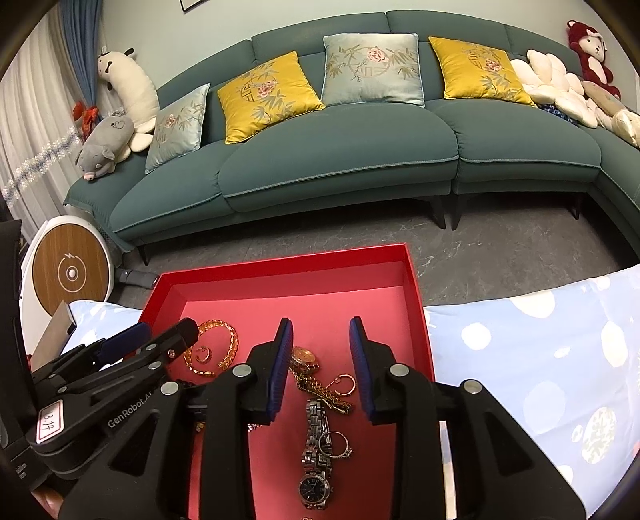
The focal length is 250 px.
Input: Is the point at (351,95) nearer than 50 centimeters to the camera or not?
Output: No
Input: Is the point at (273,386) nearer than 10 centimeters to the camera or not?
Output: Yes
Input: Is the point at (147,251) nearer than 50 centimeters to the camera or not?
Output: No
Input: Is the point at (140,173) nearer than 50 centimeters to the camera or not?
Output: No
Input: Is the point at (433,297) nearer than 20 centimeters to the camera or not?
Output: No
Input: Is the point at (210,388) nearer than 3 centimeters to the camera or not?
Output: No
